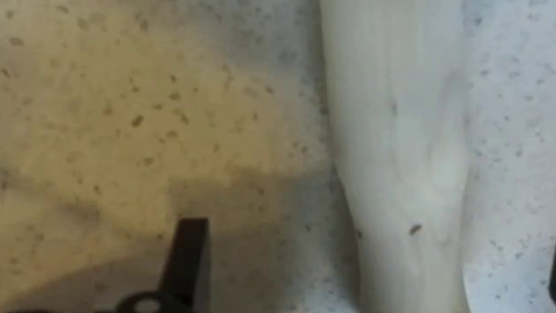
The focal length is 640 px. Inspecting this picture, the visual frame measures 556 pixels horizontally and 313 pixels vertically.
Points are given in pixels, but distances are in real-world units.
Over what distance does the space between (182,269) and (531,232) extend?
0.15 meters

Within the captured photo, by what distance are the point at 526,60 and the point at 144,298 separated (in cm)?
15.1

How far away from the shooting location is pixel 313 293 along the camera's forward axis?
22.5 cm

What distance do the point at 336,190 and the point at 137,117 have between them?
6.8 centimetres

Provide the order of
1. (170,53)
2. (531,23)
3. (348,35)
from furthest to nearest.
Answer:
(531,23), (170,53), (348,35)

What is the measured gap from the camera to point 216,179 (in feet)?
0.66

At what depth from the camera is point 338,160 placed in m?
0.18

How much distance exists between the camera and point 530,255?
240mm

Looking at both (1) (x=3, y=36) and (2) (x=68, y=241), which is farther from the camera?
(2) (x=68, y=241)

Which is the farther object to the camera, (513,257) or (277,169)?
(513,257)

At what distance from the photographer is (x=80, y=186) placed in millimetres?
193

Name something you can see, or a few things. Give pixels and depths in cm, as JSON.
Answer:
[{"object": "desk", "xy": [2, 74], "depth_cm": 17.6}, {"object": "roller", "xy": [395, 74], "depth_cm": 16.1}]

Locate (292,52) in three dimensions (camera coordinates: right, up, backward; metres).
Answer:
(0.004, 0.031, -0.191)

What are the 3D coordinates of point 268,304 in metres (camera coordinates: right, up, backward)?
(-0.003, -0.052, -0.223)

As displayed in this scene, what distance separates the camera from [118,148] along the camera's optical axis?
0.19 m

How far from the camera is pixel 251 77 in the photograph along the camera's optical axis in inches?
7.55

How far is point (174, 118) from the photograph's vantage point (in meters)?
0.19
